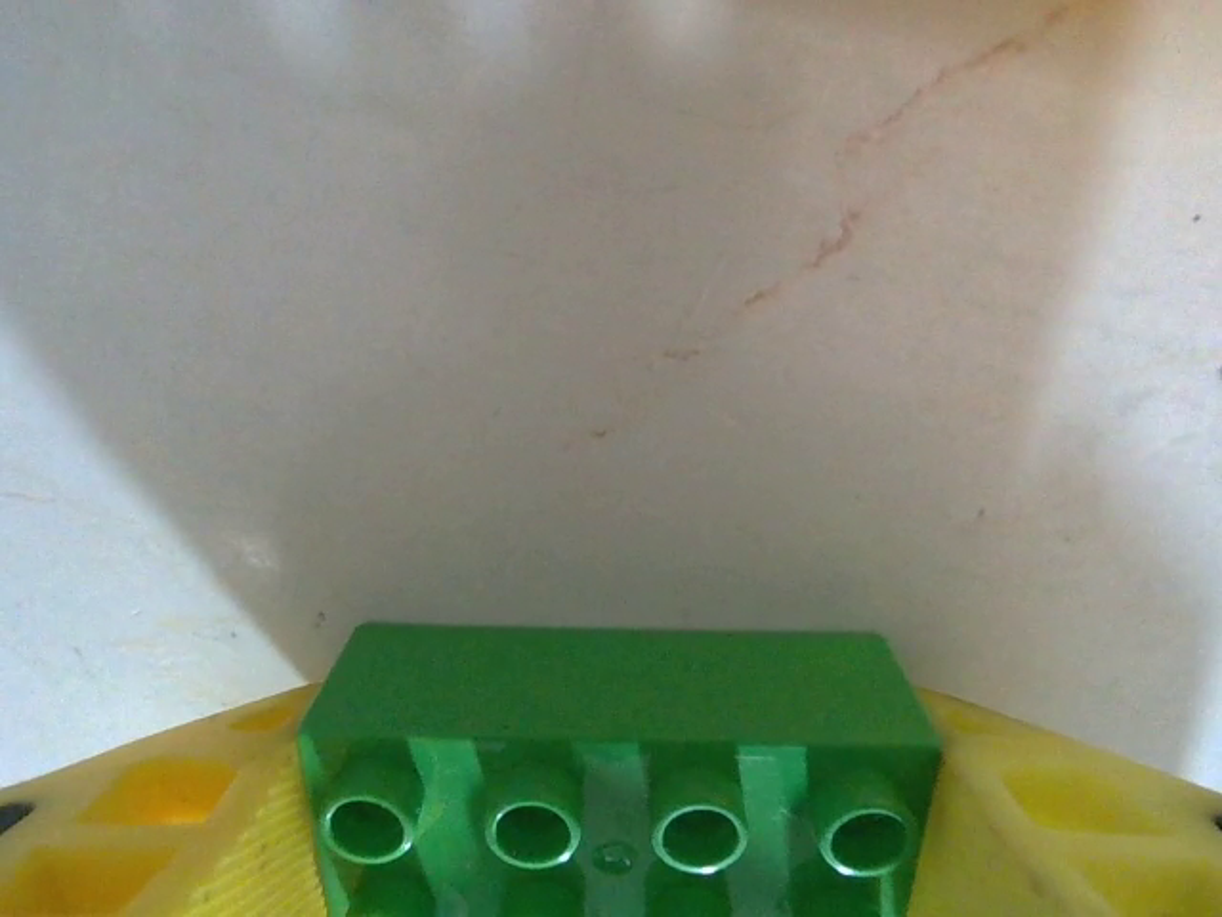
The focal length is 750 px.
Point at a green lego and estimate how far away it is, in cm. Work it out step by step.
Location: (506, 772)
Edges: (302, 769), (936, 769)
Apparent size = 936 - 302 = 634 px
Physical size ~ 6.2 cm
Depth = focal length * physical size / apparent size = 750 * 6.2 / 634 = 7.3 cm
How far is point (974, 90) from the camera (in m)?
0.068
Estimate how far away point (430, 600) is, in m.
0.089
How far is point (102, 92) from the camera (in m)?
0.070
